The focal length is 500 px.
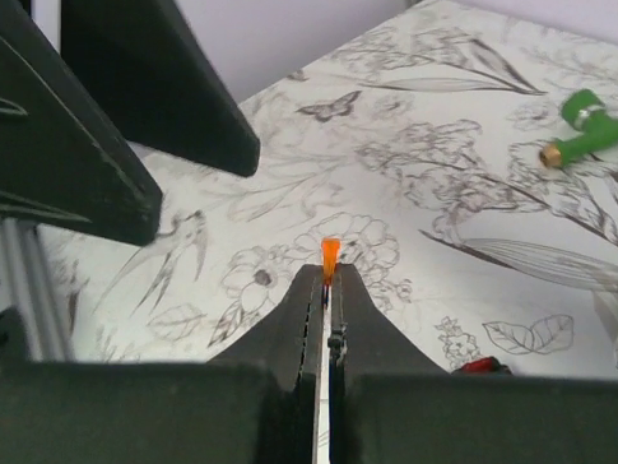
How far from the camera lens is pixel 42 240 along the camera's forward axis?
64.9cm

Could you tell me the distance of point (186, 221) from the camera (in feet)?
1.935

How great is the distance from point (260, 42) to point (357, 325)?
0.732m

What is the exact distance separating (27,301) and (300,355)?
22.87 inches

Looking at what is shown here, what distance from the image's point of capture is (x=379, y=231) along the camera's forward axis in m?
0.491

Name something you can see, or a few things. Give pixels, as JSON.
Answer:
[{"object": "small orange fuse", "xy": [329, 256]}]

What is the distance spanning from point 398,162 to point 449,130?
75mm

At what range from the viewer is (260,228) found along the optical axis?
544 mm

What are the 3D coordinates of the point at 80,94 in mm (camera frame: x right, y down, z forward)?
(-48, -29, 107)

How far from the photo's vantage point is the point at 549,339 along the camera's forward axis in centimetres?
36.6

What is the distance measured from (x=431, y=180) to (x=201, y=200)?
27.3 centimetres

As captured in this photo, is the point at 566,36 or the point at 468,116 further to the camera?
the point at 566,36

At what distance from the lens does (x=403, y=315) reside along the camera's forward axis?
1.369 feet

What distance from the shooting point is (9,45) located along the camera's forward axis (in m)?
0.100

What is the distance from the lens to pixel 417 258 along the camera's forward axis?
1.492ft

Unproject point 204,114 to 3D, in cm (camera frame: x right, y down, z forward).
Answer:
(-3.4, -3.8, 16.3)

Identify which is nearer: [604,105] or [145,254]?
[604,105]

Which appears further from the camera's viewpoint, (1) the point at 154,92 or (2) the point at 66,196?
(1) the point at 154,92
